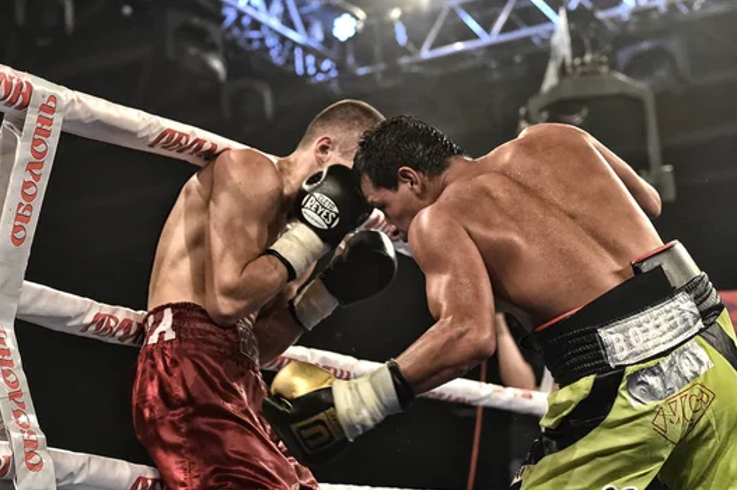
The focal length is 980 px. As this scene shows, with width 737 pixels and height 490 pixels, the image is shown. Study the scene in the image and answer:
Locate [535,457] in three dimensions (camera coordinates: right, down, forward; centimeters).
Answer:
(30, 37, 174)

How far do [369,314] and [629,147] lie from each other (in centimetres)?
177

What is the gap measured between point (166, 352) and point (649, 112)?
370 centimetres

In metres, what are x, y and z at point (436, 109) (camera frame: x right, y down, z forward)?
(0.45, -0.89, 6.44)

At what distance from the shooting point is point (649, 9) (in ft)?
18.4

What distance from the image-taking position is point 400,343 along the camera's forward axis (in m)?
3.81

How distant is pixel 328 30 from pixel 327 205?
4098 mm

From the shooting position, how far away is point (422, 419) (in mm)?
3654

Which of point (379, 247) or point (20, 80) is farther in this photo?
point (379, 247)

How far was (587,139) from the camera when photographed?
1.88 meters

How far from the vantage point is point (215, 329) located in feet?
6.11

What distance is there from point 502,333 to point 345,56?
2973 millimetres

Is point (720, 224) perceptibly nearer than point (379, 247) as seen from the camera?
No

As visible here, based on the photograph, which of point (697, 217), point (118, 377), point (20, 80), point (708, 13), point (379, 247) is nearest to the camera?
point (20, 80)

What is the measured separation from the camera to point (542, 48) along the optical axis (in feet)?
19.3

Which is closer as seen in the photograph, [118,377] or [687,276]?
[687,276]

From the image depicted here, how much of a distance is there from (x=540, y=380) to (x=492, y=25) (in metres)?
2.76

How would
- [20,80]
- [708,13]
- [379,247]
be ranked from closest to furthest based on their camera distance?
[20,80] < [379,247] < [708,13]

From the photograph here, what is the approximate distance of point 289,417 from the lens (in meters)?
1.71

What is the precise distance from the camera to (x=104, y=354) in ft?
12.3

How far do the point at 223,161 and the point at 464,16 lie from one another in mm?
4200

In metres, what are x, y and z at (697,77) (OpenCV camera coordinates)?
(2.08, -1.06, 6.22)

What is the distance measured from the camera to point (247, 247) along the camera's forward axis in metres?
1.88
